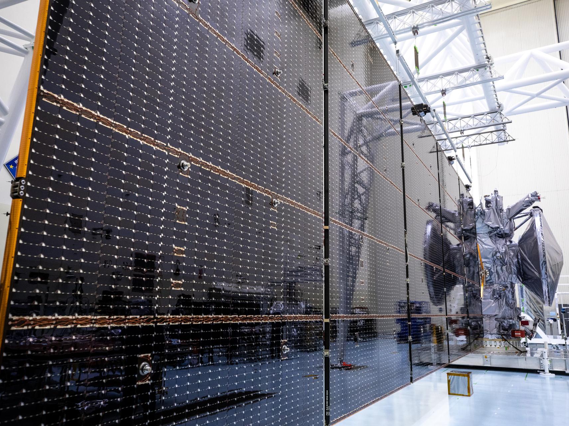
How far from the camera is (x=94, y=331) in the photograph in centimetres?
181

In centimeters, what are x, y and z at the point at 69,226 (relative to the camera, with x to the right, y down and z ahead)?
(-87, 5, 176)

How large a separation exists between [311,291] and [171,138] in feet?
6.38

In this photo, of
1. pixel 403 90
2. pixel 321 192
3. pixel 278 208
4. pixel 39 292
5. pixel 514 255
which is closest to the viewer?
pixel 39 292

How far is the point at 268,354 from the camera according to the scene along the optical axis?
299 centimetres

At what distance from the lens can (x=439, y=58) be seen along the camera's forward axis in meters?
14.2

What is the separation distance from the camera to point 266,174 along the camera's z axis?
321 cm

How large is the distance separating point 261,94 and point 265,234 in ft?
3.49

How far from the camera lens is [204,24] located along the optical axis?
2652mm

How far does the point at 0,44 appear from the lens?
6.80 meters

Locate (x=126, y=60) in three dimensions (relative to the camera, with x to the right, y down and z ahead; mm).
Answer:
(-766, -742, 2100)

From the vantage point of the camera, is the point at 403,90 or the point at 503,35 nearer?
the point at 403,90

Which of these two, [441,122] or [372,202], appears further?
[441,122]

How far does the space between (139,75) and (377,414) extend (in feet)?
17.6

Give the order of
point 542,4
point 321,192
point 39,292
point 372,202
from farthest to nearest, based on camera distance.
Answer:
1. point 542,4
2. point 372,202
3. point 321,192
4. point 39,292

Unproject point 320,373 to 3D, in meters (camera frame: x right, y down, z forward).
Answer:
(0.31, 1.39, 3.68)

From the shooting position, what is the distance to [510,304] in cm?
1401

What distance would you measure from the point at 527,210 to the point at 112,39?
17093 mm

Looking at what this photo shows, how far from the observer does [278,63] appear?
11.5 ft

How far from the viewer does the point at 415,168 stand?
7.75m

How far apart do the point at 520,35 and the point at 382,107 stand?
78.0 feet

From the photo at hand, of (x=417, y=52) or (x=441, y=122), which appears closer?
(x=417, y=52)

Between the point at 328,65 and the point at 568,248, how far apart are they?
2240 cm
